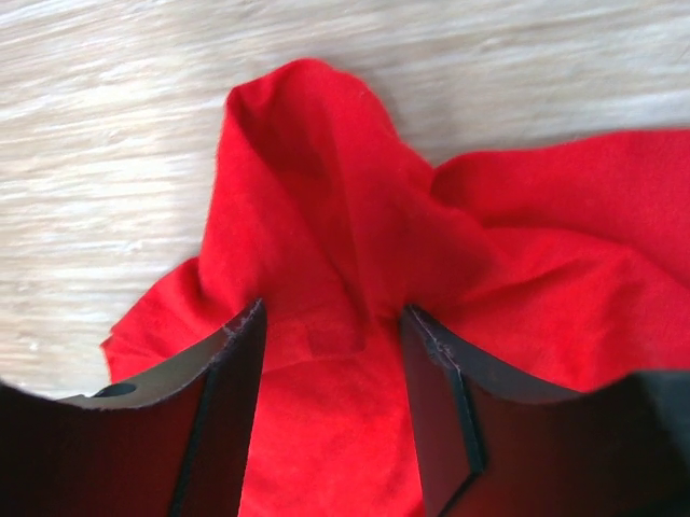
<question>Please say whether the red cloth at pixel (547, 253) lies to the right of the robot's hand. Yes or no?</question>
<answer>yes</answer>
